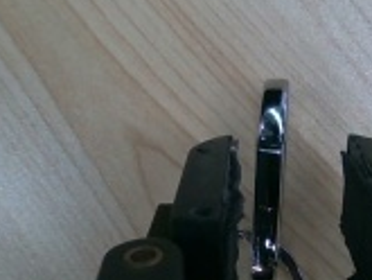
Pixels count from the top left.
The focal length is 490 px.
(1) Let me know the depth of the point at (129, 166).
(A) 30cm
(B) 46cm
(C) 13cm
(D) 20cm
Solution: (C) 13cm
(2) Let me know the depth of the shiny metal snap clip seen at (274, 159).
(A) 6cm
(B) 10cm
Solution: (B) 10cm
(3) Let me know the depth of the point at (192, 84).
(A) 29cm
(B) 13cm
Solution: (B) 13cm
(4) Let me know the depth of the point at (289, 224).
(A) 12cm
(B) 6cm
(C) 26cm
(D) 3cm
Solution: (A) 12cm
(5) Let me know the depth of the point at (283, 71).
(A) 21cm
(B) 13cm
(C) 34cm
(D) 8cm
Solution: (B) 13cm
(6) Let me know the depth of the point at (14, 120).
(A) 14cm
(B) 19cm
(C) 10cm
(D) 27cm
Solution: (A) 14cm
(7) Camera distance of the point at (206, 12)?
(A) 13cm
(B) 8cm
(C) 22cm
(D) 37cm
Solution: (A) 13cm
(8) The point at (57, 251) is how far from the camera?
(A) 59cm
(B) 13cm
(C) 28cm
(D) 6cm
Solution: (B) 13cm
